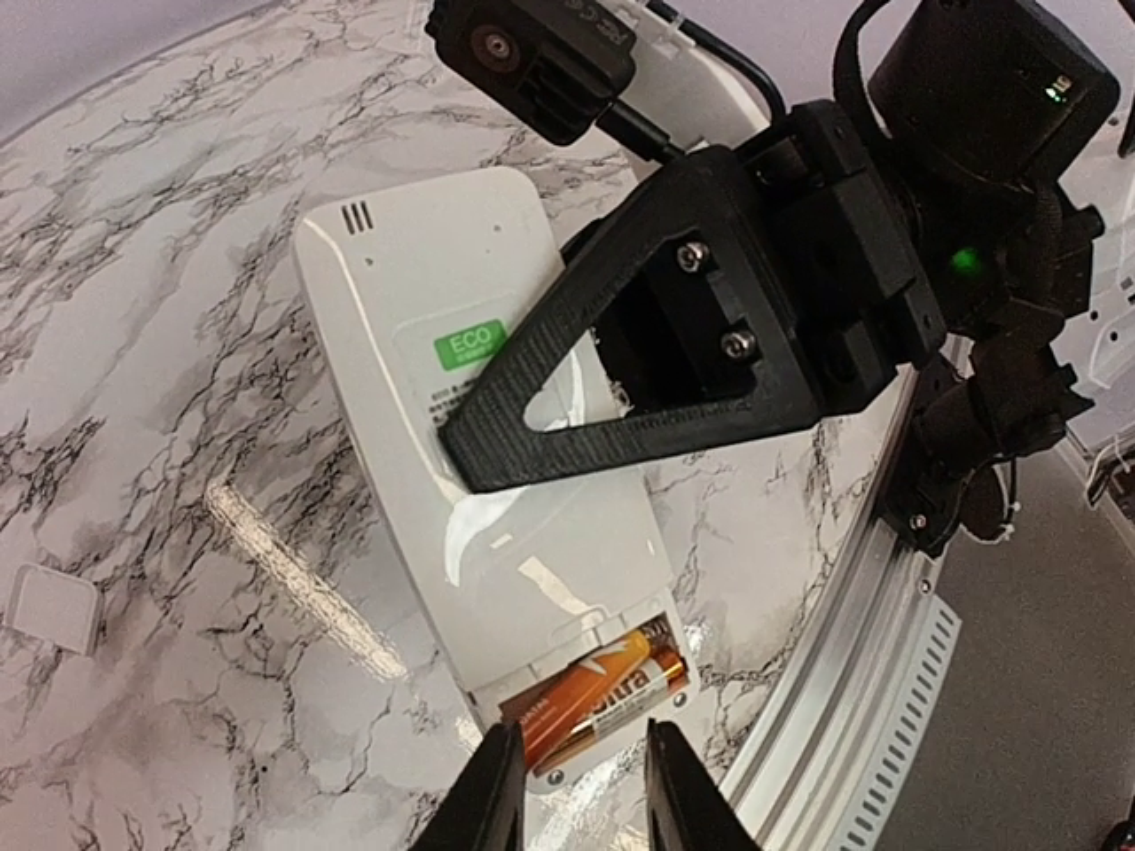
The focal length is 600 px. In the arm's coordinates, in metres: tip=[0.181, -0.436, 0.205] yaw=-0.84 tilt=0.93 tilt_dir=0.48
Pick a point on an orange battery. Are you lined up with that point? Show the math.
Orange battery: pixel (589, 681)
Going straight down, the gripper lands at: (546, 743)
Offset right in the picture ≈ 0.010 m
Offset up in the picture ≈ 0.014 m
Picture right, in the arm's axes = (cos(yaw), sin(yaw)) = (cos(-0.84), sin(-0.84)) = (0.667, -0.745)
Picture up, in the arm's axes = (-sin(yaw), cos(yaw)) = (0.745, 0.667)
Move = offset right × picture right + offset up × picture up = 0.010 × (0.667, -0.745) + 0.014 × (0.745, 0.667) = (0.017, 0.002) m
Goal = tip + move = (0.181, -0.436) + (0.017, 0.002) = (0.198, -0.434) m
Length of the move = √(0.017² + 0.002²) = 0.017 m
Lined up (within 0.02 m)? 0.017 < 0.02, so yes
